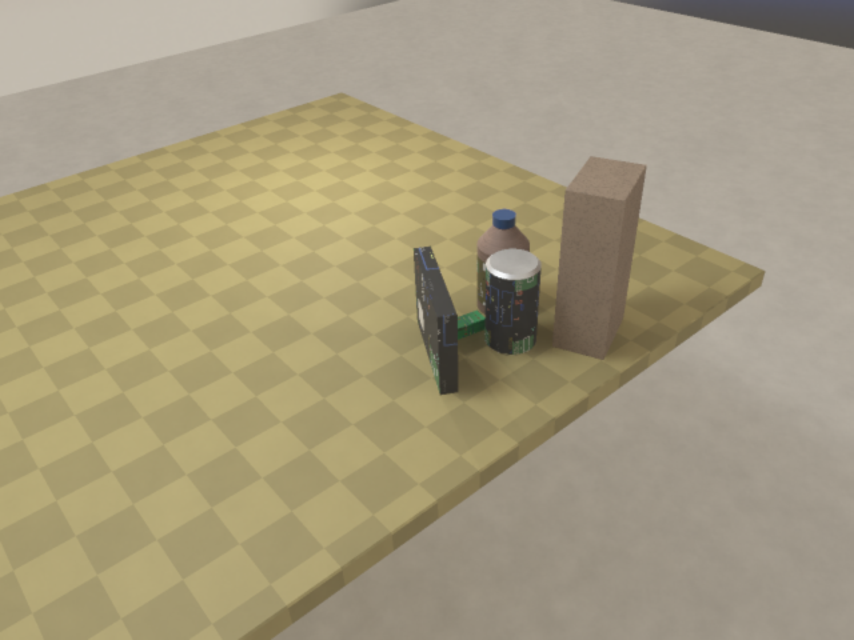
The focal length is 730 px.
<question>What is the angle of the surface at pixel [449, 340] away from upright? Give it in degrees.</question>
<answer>0</answer>
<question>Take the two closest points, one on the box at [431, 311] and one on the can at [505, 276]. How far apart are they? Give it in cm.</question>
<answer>5</answer>
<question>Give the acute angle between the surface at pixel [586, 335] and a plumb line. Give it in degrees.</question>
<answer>0</answer>
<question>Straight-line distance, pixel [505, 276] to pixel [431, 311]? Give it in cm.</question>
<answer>10</answer>
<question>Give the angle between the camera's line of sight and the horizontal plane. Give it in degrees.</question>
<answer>37</answer>
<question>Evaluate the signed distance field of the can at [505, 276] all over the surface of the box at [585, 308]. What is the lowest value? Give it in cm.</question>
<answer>2</answer>
